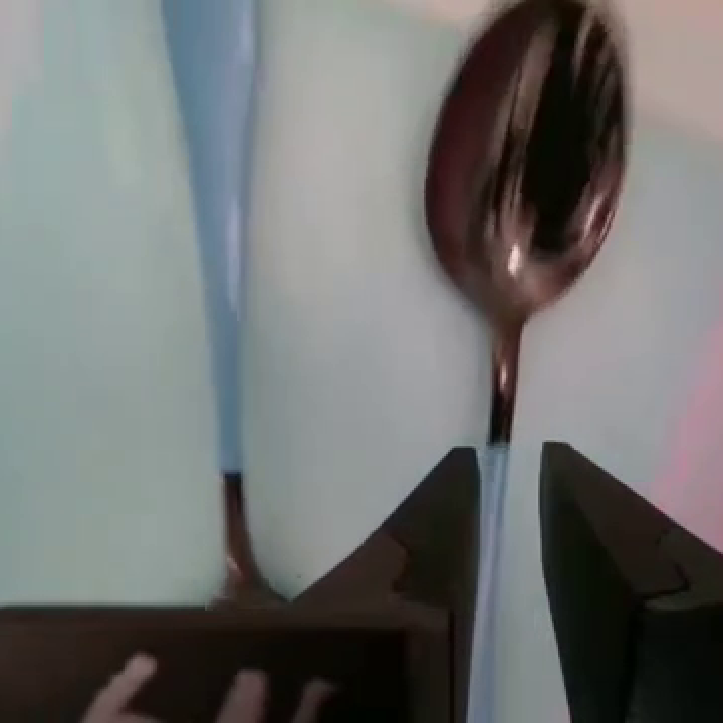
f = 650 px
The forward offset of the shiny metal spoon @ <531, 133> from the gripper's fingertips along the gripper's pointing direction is 3.9 cm.
